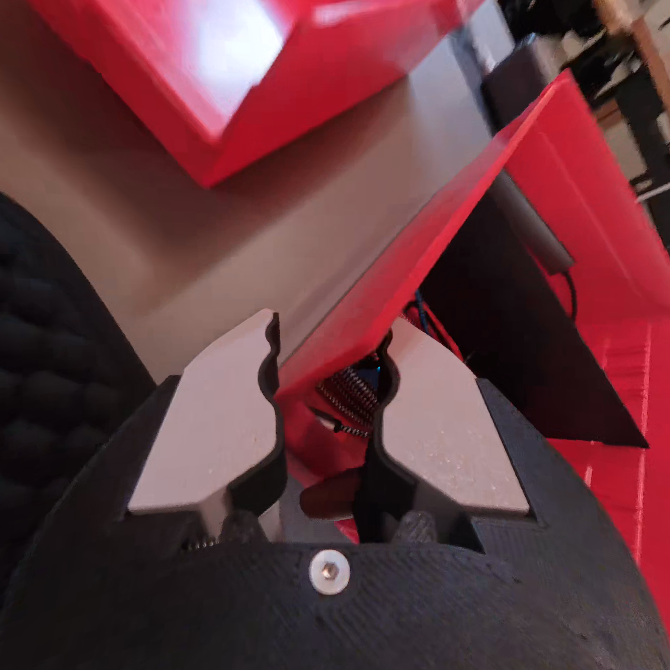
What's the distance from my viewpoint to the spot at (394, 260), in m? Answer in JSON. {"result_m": 0.143}
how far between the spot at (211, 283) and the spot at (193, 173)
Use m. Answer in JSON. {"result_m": 0.053}
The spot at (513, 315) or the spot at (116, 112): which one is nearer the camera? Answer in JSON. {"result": "spot at (116, 112)"}
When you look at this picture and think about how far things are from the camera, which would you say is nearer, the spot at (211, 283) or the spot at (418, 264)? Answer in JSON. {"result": "spot at (418, 264)"}
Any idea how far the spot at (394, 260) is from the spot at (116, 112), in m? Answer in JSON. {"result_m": 0.152}
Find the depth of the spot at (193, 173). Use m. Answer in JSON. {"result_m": 0.163}
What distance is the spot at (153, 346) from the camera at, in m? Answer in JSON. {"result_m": 0.150}
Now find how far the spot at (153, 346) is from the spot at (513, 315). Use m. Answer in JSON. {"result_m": 0.205}
